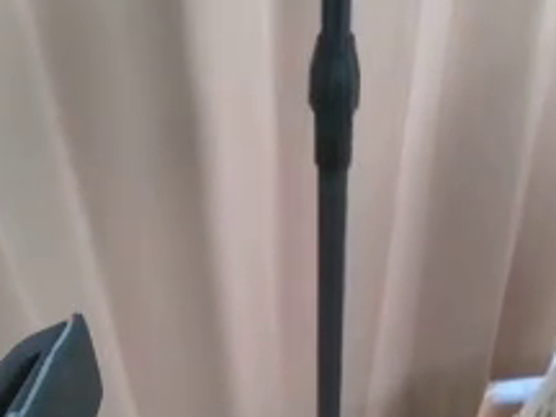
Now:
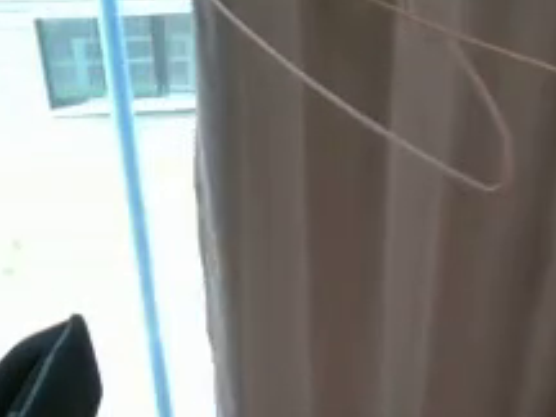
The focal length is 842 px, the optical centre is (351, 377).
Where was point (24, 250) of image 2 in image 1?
out of view
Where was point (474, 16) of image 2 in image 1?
out of view
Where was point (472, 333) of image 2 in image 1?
[145, 251]
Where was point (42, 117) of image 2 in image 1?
out of view
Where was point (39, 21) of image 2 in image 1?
out of view
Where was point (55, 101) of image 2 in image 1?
out of view
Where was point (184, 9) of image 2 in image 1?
out of view
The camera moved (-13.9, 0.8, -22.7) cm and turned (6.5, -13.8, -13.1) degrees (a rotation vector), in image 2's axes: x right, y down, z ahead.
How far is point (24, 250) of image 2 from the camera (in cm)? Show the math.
Same point in image 1: out of view, so can't triangulate
Depth ≈ 118.4 cm
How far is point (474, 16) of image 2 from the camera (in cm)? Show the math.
Same point in image 1: out of view, so can't triangulate
Depth ≈ 84.5 cm
